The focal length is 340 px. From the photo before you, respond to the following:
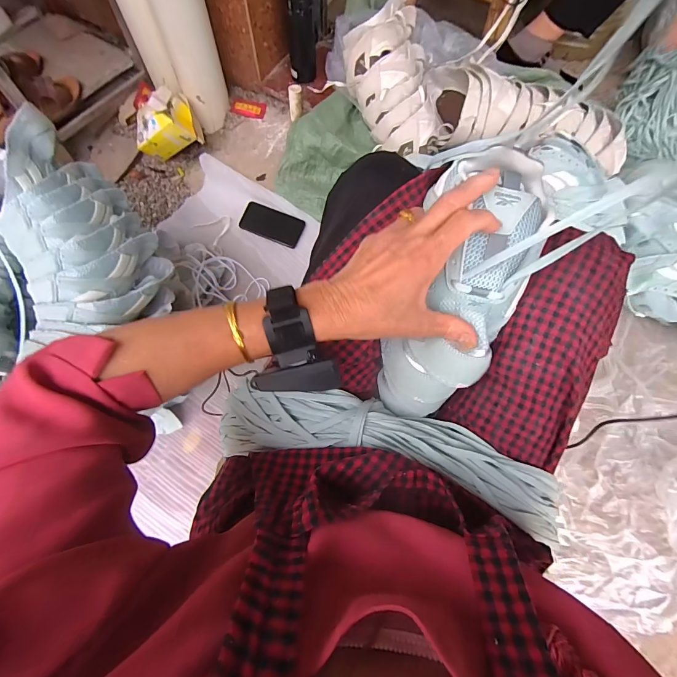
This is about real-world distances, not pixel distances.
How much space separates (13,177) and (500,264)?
2.098 feet

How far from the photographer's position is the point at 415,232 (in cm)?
27.0

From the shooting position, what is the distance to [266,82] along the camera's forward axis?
2.872 ft

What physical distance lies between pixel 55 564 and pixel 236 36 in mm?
1042

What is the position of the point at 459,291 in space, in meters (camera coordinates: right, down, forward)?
(0.108, -0.042, 0.307)

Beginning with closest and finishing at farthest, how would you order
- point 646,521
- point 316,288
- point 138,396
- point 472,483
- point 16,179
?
point 138,396
point 316,288
point 472,483
point 16,179
point 646,521

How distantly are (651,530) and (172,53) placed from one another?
1.412m

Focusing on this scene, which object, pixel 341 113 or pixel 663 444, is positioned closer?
pixel 663 444

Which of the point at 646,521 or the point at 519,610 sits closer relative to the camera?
the point at 519,610

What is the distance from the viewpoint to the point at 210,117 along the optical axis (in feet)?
2.923

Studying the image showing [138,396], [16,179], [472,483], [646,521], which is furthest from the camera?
[646,521]

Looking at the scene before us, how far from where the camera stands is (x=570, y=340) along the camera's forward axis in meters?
0.315

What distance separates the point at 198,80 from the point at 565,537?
4.159 feet

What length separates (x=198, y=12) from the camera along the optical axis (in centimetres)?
70.6

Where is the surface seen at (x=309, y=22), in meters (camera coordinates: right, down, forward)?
(-0.063, -0.699, 0.761)

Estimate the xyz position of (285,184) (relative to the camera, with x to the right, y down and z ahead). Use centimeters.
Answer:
(-13.2, -38.1, 85.0)

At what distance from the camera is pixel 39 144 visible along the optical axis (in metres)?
0.512

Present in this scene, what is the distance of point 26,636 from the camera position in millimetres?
126

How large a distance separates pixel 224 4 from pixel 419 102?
0.478 metres

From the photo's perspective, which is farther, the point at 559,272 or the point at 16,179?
the point at 16,179

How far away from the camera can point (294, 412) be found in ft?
1.122

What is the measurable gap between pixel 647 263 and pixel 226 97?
1.030 m

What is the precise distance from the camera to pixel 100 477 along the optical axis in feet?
0.634
